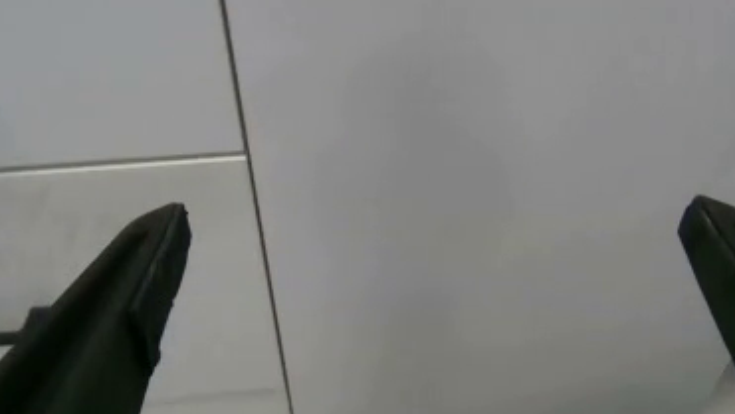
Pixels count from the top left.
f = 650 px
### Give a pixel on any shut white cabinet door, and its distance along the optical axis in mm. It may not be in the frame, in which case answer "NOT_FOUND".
516,195, 404 millimetres

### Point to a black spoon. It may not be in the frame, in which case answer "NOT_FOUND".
NOT_FOUND

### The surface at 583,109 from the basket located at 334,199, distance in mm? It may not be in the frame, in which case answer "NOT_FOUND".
NOT_FOUND

